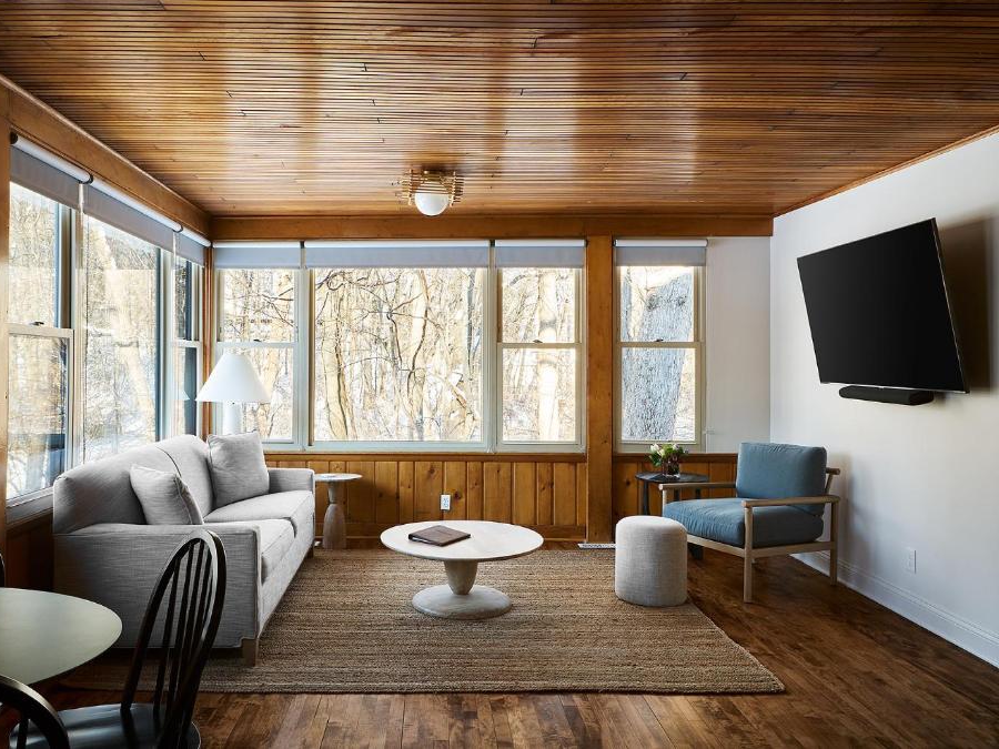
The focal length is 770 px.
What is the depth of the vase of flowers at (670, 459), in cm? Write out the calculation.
Opposite edges: (648, 454), (686, 454)
Physical size ≈ 25.4 cm
Size in pixels = 686 − 648 = 38 px
Distance from the camera = focal length × physical size / size in pixels = 770 × 25.4 / 38 = 514.7 cm
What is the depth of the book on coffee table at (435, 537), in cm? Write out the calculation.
Opposite edges: (407, 537), (470, 536)
Physical size ≈ 33.0 cm
Size in pixels = √((470 − 407)² + (537 − 536)²) = 63 px
Distance from the camera = focal length × physical size / size in pixels = 770 × 33.0 / 63 = 403.3 cm
